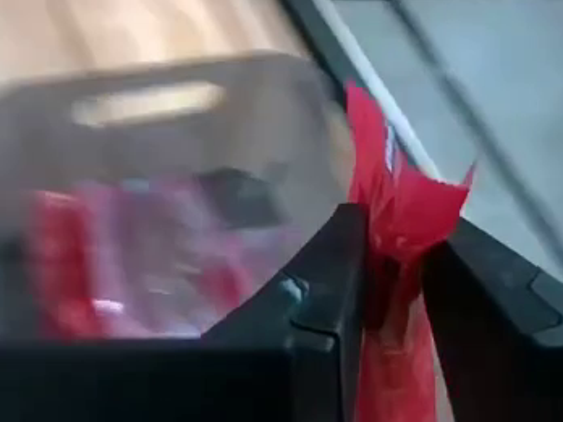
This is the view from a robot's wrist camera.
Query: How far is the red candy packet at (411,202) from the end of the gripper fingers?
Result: 1.7 centimeters.
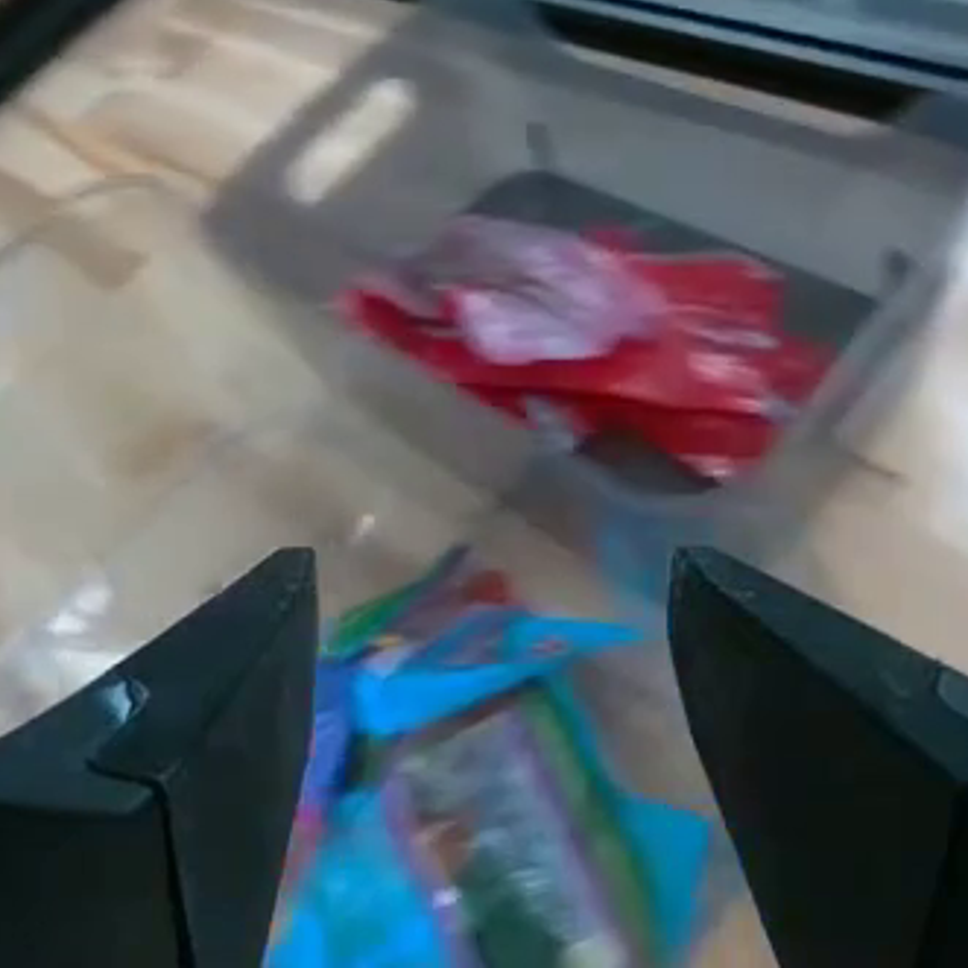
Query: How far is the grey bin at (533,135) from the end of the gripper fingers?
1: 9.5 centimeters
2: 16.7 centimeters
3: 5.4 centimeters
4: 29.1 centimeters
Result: 4
